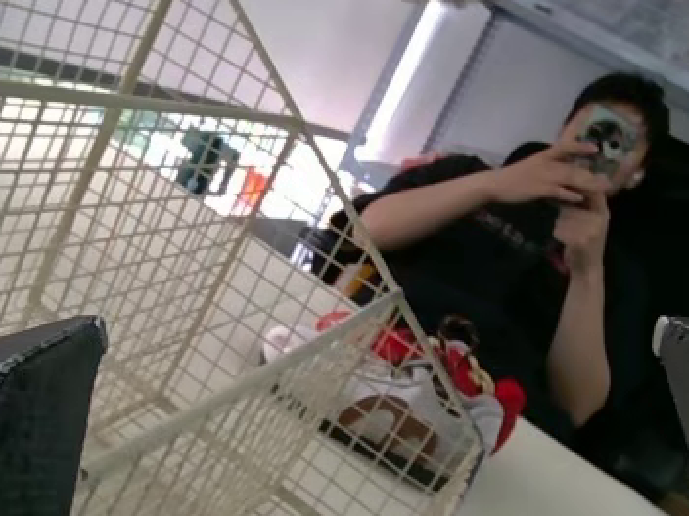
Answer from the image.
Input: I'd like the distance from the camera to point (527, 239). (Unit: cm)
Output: I'd estimate 122.3 cm.
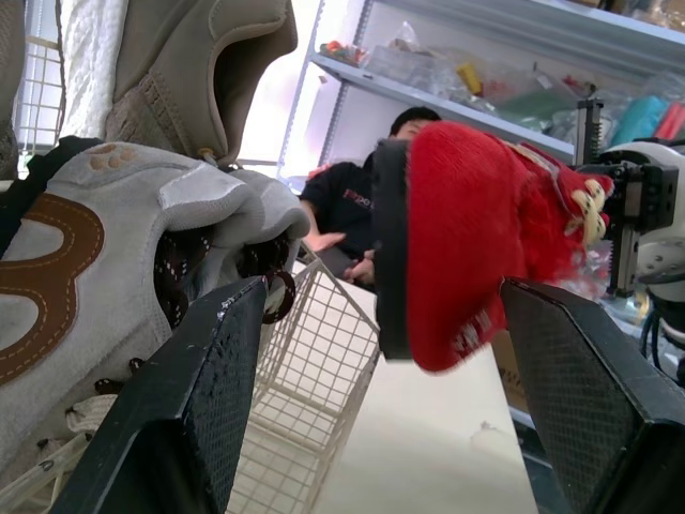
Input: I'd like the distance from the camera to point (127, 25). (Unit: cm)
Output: I'd estimate 18.5 cm.
